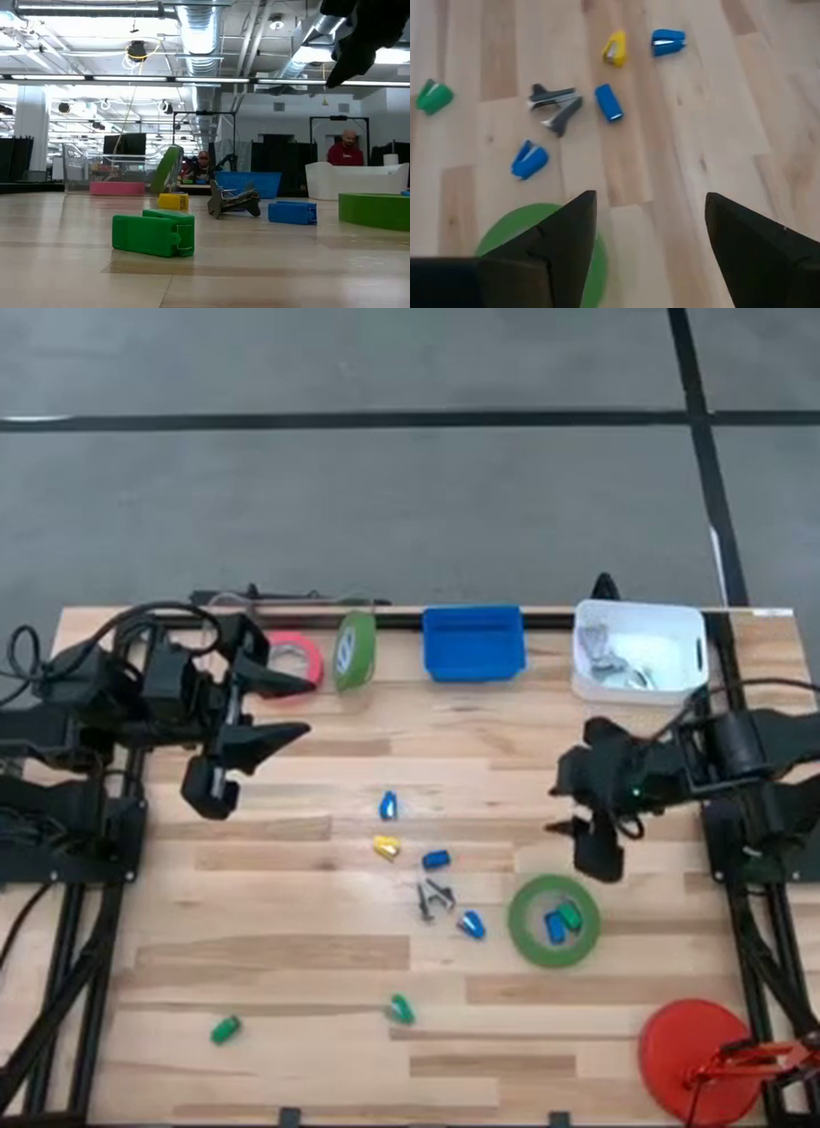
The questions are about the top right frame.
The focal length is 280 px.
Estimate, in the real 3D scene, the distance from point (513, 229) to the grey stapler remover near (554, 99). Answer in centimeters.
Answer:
around 13.8 centimeters
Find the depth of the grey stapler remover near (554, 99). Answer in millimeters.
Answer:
around 303 millimeters
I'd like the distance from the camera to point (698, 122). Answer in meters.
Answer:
around 0.298 meters
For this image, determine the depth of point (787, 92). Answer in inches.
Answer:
around 11.8 inches
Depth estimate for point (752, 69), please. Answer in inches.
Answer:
around 12.3 inches
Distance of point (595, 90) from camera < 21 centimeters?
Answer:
no
